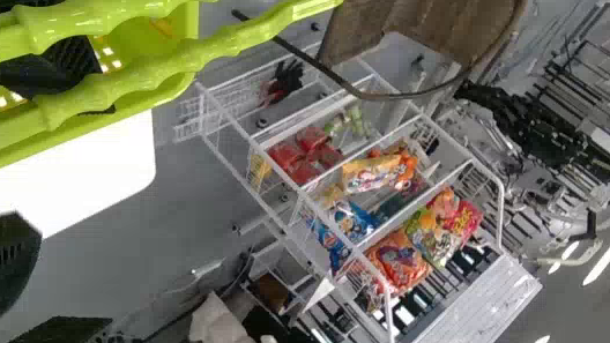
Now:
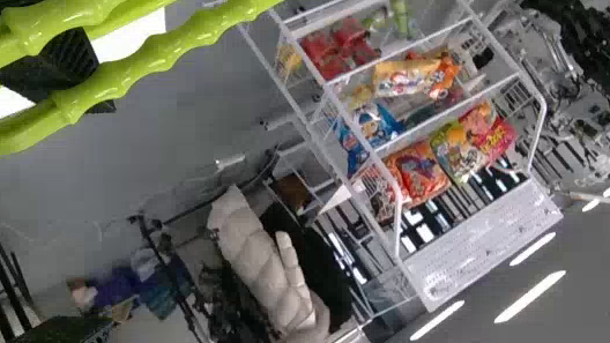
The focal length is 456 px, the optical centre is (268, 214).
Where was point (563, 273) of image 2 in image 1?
[547, 338]
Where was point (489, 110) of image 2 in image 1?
[452, 194]
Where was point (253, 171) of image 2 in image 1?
[230, 276]
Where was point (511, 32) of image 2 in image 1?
[450, 121]
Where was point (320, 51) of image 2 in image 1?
[288, 158]
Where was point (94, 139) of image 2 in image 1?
[69, 264]
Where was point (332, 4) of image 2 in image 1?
[293, 116]
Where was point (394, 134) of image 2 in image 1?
[370, 227]
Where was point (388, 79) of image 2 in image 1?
[356, 177]
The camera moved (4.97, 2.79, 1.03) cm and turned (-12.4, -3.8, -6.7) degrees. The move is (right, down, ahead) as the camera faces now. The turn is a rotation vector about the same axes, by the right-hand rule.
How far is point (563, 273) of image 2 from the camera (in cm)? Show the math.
Match in image 1: (547, 338)
Lens distortion: small
Corrected for the turn = (547, 338) rotated by (12.4, 3.8, 6.7) degrees = (566, 273)
Parallax in x = 566 - 563 = 3 px, too small to triangulate
Depth by eye ≈ 593.7 cm
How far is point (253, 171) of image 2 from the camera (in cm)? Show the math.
Match in image 1: (230, 276)
Lens distortion: small
Corrected for the turn = (230, 276) rotated by (12.4, 3.8, 6.7) degrees = (259, 174)
Parallax in x = 259 - 253 = 6 px, too small to triangulate
Depth by eye ≈ 382.7 cm
